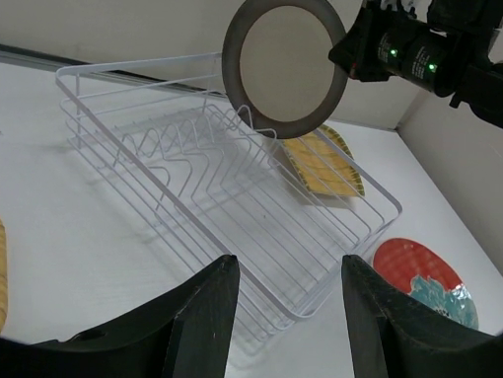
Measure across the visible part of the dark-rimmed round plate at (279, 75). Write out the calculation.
Actual span ≈ 15.4 cm
Edge pixels: (221, 63), (328, 59)
Span in pixels = √((328 − 221)² + (63 − 59)²) = 107 px
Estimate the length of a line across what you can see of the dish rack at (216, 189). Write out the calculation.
Actual span ≈ 44.9 cm
Edge pixels: (96, 64), (333, 281)
Span in pixels = √((333 − 96)² + (281 − 64)²) = 321 px
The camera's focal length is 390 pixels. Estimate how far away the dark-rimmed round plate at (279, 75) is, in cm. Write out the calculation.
Distance from the camera = focal length × actual span / span in pixels = 390 × 15.4 / 107 = 56.1 cm
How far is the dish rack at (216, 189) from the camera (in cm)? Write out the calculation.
Distance from the camera = focal length × actual span / span in pixels = 390 × 44.9 / 321 = 54.6 cm
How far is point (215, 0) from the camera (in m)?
0.634
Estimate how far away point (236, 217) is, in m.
0.570
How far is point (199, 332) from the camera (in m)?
0.097
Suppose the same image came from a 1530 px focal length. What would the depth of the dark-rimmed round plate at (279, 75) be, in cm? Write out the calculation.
Distance from the camera = focal length × actual span / span in pixels = 1530 × 15.4 / 107 = 220.2 cm
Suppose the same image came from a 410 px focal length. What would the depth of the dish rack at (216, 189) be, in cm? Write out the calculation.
Distance from the camera = focal length × actual span / span in pixels = 410 × 44.9 / 321 = 57.3 cm
